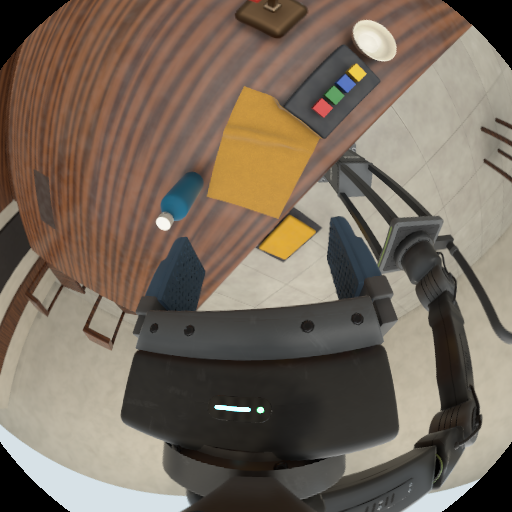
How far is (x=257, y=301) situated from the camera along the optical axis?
2263mm

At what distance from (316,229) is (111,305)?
3576 millimetres

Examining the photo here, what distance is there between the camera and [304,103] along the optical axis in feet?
0.98

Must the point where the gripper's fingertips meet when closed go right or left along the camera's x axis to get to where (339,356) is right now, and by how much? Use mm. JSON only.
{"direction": "right", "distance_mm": 23}

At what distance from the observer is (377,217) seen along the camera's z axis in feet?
4.46

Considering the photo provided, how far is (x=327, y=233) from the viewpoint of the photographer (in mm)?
1512

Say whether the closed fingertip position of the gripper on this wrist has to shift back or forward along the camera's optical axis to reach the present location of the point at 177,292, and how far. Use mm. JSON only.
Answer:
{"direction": "back", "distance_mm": 27}

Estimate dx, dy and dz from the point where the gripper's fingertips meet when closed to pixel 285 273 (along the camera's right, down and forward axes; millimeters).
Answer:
(291, 180, 1750)

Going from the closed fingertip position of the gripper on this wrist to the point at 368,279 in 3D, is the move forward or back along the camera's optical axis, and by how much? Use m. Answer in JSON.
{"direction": "back", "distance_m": 0.059}

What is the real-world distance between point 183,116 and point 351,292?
491 millimetres

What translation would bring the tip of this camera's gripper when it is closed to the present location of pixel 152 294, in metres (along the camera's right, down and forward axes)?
(-0.058, 0.027, -0.041)

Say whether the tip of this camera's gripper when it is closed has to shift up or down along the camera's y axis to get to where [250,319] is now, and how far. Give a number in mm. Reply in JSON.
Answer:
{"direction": "down", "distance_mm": 28}

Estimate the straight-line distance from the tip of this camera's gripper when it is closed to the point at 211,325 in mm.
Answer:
75

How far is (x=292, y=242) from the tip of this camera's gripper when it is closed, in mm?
1437

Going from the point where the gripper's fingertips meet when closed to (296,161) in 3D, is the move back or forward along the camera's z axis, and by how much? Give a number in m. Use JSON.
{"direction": "forward", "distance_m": 0.299}

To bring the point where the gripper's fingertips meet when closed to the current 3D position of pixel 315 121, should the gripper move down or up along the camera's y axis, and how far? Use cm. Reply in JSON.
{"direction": "up", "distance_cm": 28.3}

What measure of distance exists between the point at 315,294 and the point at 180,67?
2.25 metres

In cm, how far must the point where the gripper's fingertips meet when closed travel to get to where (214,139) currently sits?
39.5

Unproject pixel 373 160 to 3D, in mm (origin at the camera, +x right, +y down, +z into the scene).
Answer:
(816, -663, 1034)

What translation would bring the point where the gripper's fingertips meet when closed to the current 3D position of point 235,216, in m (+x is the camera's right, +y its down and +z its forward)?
(-0.064, -0.111, 0.424)
